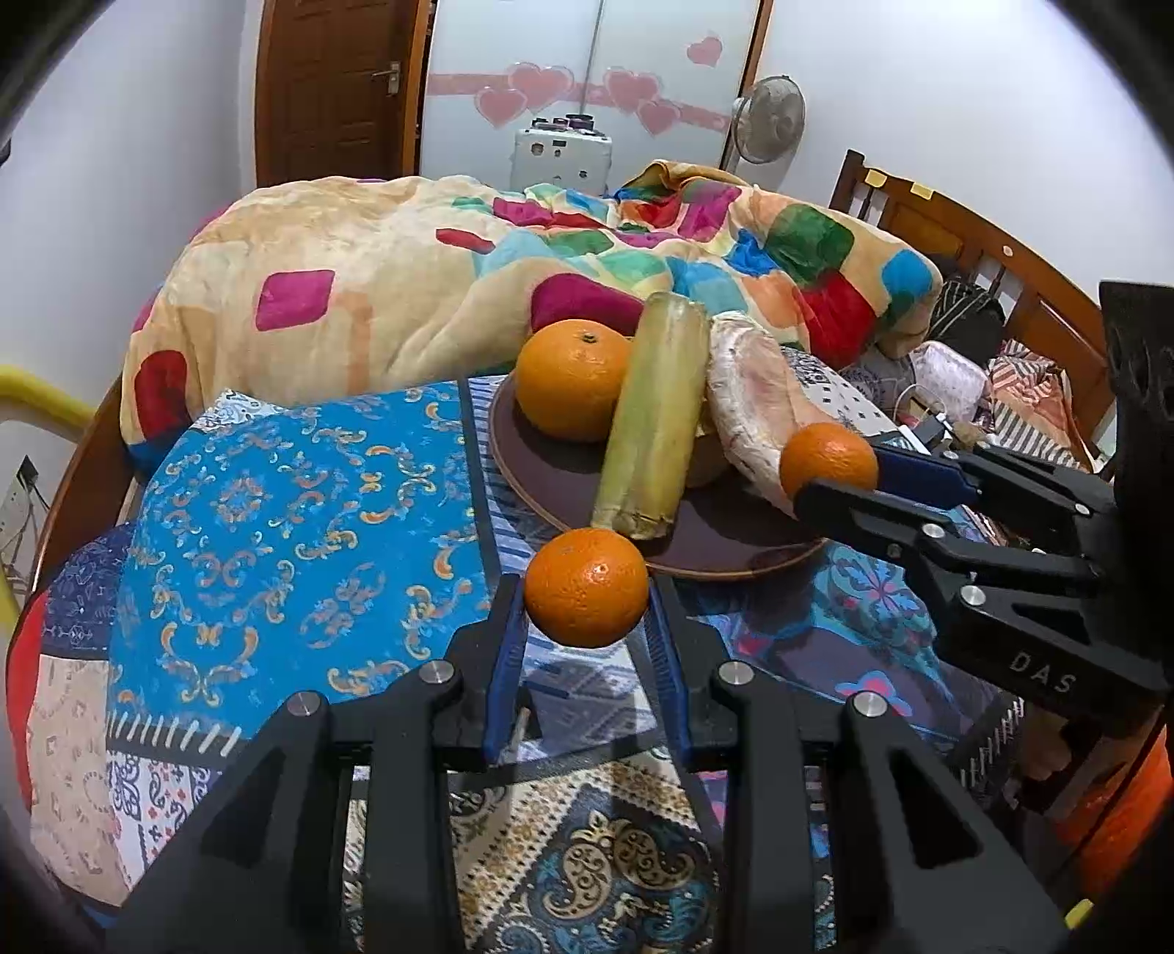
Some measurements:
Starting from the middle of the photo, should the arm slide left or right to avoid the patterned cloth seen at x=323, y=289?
right
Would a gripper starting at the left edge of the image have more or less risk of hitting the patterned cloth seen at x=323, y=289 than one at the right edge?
more
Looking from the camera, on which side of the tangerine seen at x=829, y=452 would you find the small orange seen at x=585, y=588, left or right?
left
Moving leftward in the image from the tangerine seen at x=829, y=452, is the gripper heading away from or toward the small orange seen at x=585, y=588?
toward
